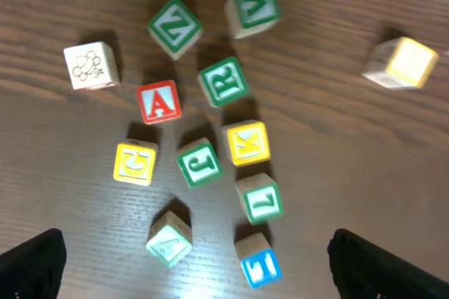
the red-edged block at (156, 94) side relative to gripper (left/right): Left.
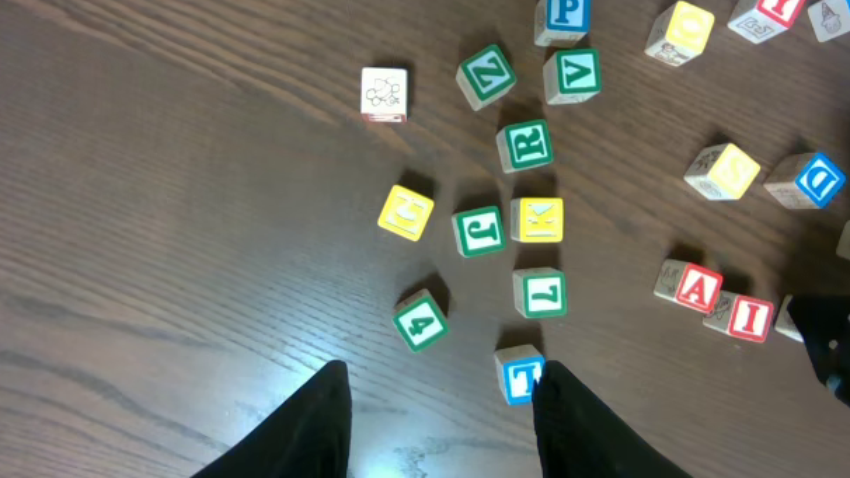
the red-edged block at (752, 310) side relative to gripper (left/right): Right.
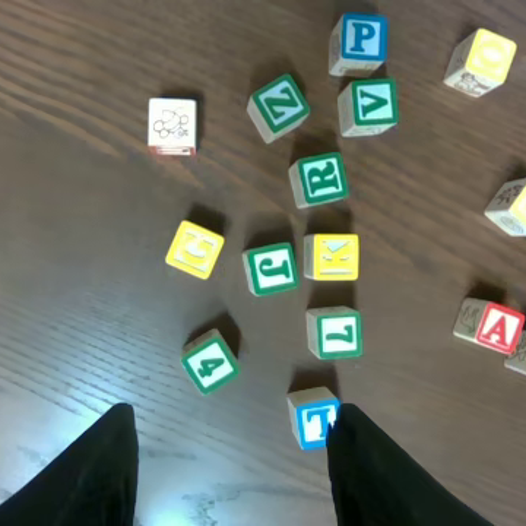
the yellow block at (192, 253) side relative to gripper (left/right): Left.
